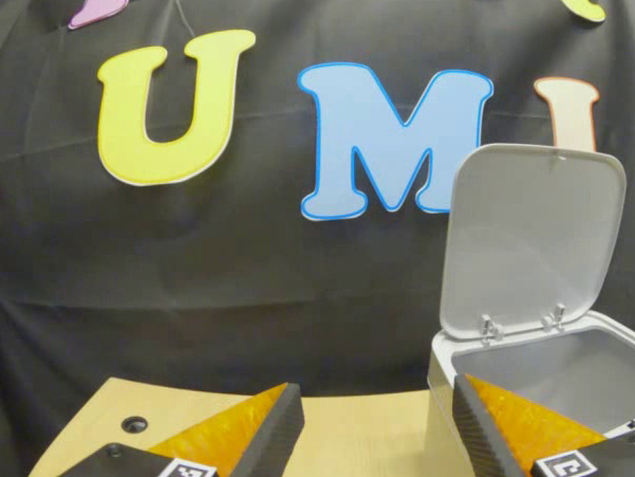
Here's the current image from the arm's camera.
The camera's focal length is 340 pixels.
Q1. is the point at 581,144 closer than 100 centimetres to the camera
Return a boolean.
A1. True

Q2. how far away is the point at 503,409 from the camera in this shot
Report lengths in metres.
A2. 0.092 metres.

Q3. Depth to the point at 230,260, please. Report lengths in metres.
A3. 0.630 metres.

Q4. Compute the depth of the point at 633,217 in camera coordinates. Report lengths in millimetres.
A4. 532 millimetres.

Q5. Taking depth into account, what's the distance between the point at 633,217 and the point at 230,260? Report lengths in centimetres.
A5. 90.8 centimetres.

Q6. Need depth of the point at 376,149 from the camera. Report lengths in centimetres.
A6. 59.7 centimetres.

